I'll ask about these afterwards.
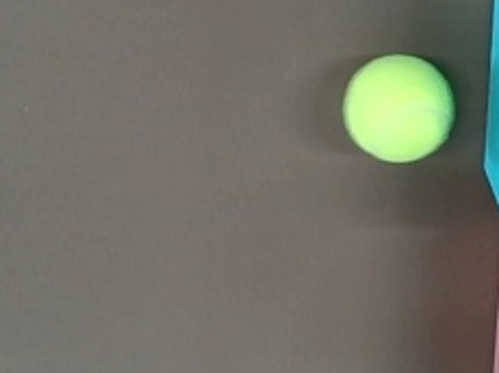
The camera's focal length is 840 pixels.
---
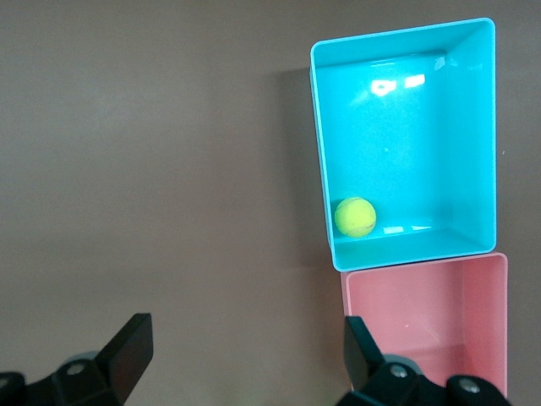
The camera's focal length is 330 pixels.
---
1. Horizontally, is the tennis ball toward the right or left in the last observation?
Right
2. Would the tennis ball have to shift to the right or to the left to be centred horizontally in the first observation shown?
Left
